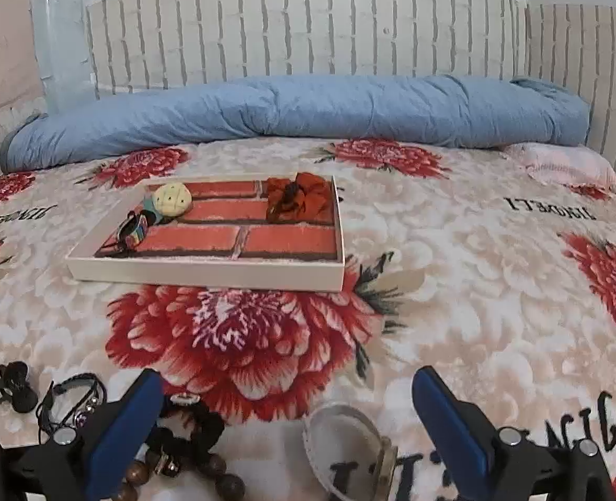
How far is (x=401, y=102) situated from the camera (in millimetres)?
771

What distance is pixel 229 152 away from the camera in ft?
2.33

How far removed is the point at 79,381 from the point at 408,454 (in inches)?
10.83

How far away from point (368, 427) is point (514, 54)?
60.14 inches

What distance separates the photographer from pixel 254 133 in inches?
31.88

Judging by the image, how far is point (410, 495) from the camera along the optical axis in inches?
6.16

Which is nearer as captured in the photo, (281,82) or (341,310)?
(341,310)

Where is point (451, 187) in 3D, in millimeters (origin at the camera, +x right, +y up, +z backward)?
(267, 120, -551)

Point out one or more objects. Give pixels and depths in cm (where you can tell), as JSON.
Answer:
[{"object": "black hair clip", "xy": [13, 383]}, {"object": "white tray", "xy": [206, 278], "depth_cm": 31.7}, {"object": "red-orange scrunchie", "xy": [300, 198], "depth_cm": 44.0}, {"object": "black scrunchie", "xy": [190, 430]}, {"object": "colourful bracelet", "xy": [134, 234]}, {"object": "black cord bracelet", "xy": [76, 399]}]

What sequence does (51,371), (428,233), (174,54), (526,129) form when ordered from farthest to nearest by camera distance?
1. (174,54)
2. (526,129)
3. (428,233)
4. (51,371)

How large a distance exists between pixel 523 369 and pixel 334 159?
538mm

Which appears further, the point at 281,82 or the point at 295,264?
the point at 281,82

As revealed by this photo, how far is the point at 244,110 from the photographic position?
76.8 cm

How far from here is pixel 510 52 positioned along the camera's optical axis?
98.3 cm

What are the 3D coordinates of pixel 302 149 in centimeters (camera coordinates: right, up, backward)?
(-1.1, 23.3, -72.3)

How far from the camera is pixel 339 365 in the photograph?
0.25 m

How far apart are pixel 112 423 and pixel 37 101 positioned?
4.979 feet

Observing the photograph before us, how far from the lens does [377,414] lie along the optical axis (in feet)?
0.70
